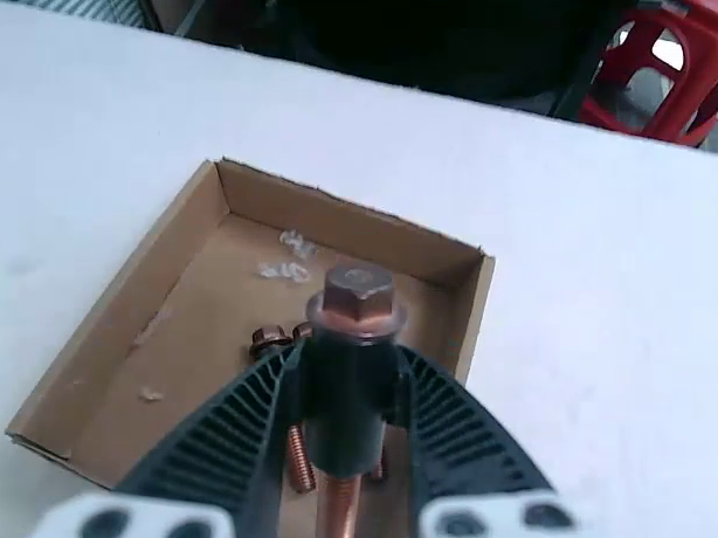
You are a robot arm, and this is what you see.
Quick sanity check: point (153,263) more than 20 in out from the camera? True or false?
false

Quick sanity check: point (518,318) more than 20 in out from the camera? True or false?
false

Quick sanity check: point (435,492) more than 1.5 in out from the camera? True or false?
true

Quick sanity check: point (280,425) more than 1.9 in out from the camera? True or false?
true

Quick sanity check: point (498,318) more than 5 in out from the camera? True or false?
true

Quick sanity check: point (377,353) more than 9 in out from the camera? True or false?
false

